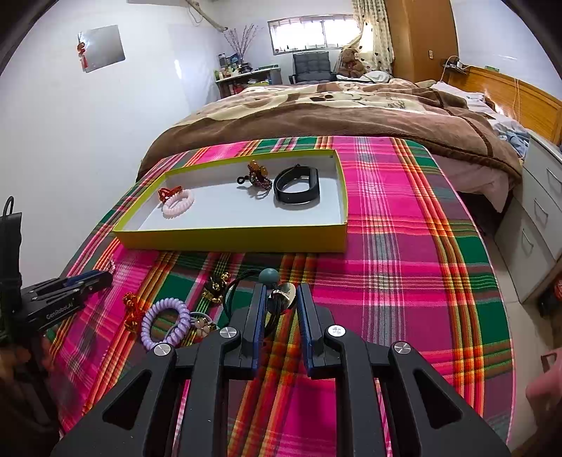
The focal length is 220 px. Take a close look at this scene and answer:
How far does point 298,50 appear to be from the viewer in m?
2.03

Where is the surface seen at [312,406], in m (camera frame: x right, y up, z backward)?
(0.021, -0.104, -0.101)

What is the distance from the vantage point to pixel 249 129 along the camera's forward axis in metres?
0.72

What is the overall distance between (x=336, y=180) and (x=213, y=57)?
9.636ft

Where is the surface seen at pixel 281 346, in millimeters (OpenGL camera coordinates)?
(2, -75, -135)

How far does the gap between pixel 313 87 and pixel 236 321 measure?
1498 millimetres

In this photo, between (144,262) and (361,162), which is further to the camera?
(361,162)

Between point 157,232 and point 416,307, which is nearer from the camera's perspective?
point 416,307

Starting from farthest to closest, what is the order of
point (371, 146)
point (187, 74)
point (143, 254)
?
point (187, 74) → point (371, 146) → point (143, 254)

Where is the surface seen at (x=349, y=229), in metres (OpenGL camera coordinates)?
(0.068, 0.007, -0.203)

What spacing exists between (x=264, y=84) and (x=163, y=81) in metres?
1.17

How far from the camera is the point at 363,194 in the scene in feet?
0.78

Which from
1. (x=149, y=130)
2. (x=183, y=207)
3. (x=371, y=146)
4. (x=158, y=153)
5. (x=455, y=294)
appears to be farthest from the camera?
(x=149, y=130)

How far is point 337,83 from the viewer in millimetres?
1142

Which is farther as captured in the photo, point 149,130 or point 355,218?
point 149,130

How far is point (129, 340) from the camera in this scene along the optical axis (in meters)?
0.15

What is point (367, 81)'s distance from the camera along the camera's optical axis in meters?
1.84

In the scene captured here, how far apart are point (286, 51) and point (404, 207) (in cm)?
303.1

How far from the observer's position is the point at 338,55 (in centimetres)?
187.7

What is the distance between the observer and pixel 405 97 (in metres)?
0.84

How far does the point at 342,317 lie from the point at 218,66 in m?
3.13

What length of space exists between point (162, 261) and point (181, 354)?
0.18 metres

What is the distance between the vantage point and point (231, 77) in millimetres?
2091
